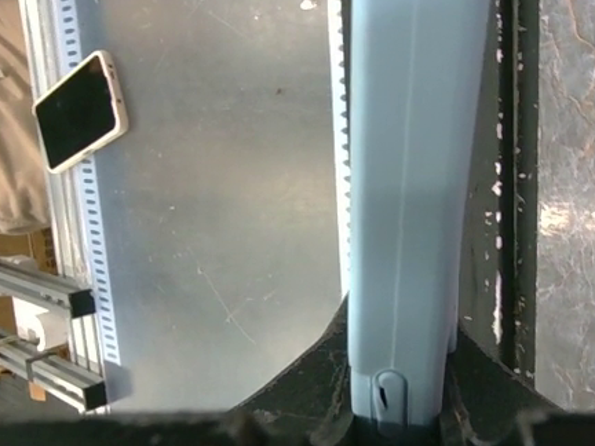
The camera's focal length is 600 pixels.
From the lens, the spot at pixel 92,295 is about 718mm away.
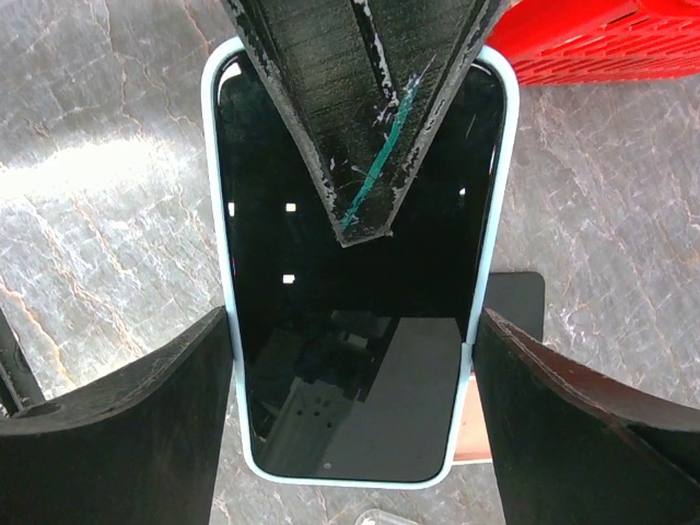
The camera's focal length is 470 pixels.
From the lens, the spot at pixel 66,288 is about 314mm away.
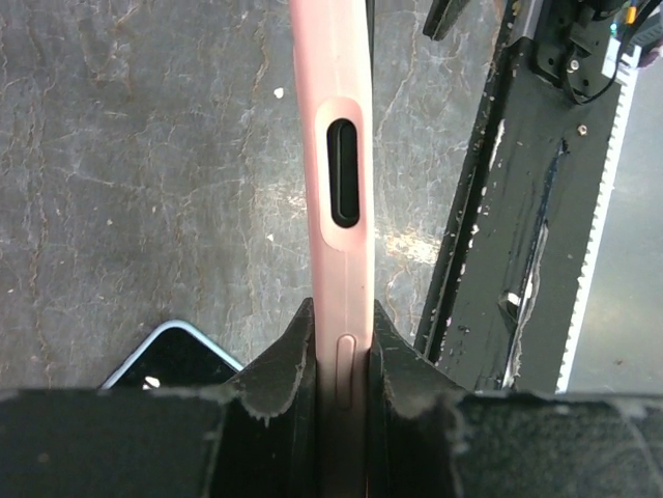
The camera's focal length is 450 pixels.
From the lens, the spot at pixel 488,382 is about 344mm away.
